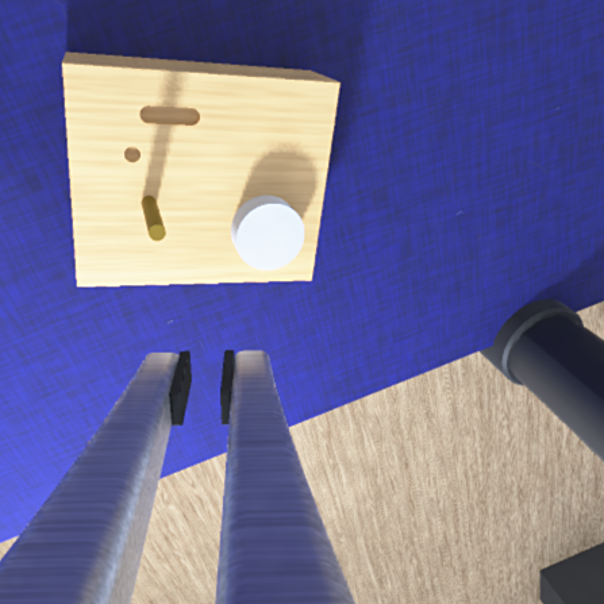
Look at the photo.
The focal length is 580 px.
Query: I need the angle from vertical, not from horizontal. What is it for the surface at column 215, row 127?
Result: approx. 90°
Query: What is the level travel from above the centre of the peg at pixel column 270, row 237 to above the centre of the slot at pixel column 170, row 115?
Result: approx. 9 centimetres
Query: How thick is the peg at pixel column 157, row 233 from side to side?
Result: approx. 1 centimetre
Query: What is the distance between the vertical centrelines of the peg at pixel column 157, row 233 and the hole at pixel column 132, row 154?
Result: approx. 3 centimetres
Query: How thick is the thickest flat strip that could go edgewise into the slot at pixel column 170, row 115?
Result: approx. 1 centimetre
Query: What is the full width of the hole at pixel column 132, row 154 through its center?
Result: approx. 1 centimetre
